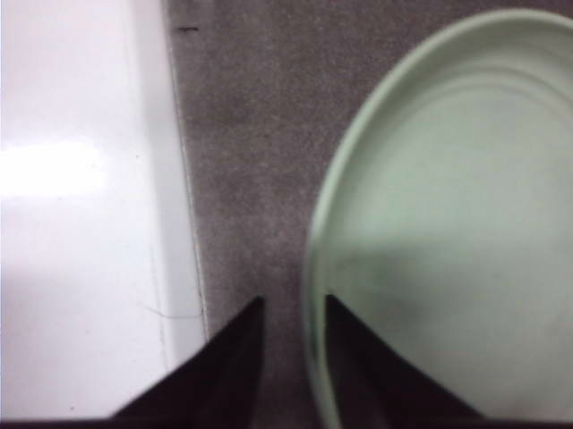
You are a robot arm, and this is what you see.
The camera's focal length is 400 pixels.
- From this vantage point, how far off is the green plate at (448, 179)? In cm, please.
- approx. 19.1 cm
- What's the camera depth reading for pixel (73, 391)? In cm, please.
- approx. 16.3 cm
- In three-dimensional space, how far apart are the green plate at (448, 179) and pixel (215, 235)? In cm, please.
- approx. 11.1 cm
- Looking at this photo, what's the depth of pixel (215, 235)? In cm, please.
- approx. 17.6 cm
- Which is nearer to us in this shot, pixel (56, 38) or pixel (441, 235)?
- pixel (56, 38)
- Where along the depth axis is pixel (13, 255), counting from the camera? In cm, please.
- approx. 16.0 cm
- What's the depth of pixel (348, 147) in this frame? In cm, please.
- approx. 17.6 cm
